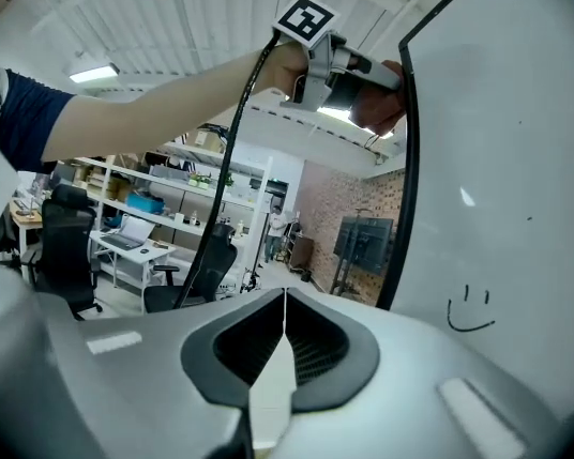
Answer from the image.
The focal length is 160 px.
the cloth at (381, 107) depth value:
18 cm
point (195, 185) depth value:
145 cm
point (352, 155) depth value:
211 cm
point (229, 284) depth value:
159 cm
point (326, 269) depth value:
274 cm
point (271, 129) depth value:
199 cm
